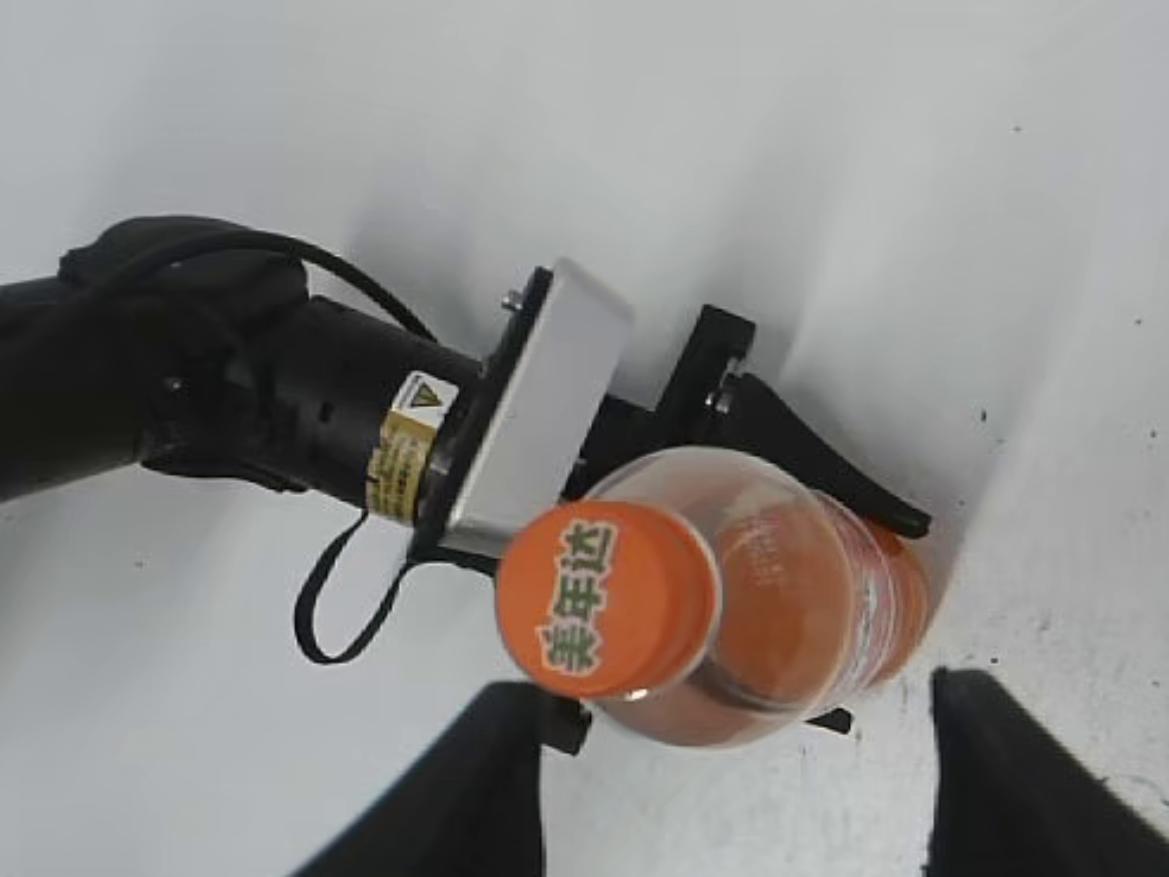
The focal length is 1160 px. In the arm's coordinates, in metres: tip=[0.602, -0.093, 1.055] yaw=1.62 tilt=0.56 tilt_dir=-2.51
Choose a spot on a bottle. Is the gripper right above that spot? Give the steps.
Bottle: pixel (706, 600)
Spot straight below the gripper: (993, 628)
Gap right in the picture ~ -0.020 m
Gap up in the picture ~ 0.016 m
Picture right, in the arm's axes = (cos(yaw), sin(yaw)) = (cos(1.62), sin(1.62)) = (-0.049, 0.999)
Picture up, in the arm's axes = (-sin(yaw), cos(yaw)) = (-0.999, -0.049)
Move = gap right * picture right + gap up * picture up = -0.020 * (-0.049, 0.999) + 0.016 * (-0.999, -0.049) = (-0.015, -0.021) m
Target = tip + move = (0.602, -0.093) + (-0.015, -0.021) = (0.587, -0.114) m
Length of the move = sqrt((-0.015)**2 + (-0.021)**2) = 0.026 m
Lined up (within 0.02 m)? 0.026 >= 0.02, so no
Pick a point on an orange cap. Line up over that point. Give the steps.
Orange cap: pixel (607, 583)
Spot straight below the gripper: (993, 628)
Gap right in the picture ~ -0.030 m
Gap up in the picture ~ 0.019 m
Picture right, in the arm's axes = (cos(yaw), sin(yaw)) = (cos(1.62), sin(1.62)) = (-0.049, 0.999)
Picture up, in the arm's axes = (-sin(yaw), cos(yaw)) = (-0.999, -0.049)
Move = gap right * picture right + gap up * picture up = -0.030 * (-0.049, 0.999) + 0.019 * (-0.999, -0.049) = (-0.018, -0.031) m
Target = tip + move = (0.602, -0.093) + (-0.018, -0.031) = (0.584, -0.124) m
Length of the move = sqrt((-0.018)**2 + (-0.031)**2) = 0.036 m
Lined up before moving (within 0.02 m)? 0.036 >= 0.02, so no
